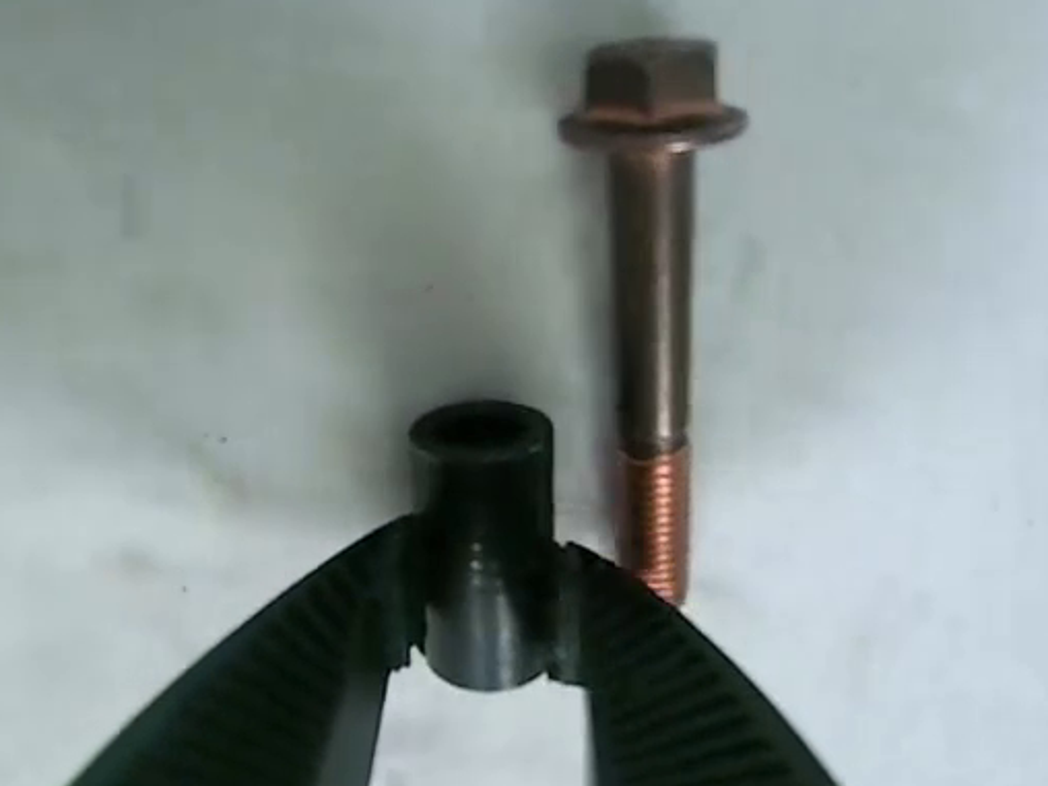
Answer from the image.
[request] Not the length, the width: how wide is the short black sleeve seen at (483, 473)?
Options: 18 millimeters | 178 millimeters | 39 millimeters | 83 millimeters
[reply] 18 millimeters
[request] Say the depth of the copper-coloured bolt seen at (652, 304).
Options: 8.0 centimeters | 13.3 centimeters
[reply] 13.3 centimeters
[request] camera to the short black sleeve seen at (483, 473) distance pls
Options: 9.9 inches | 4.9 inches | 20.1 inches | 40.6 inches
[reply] 4.9 inches
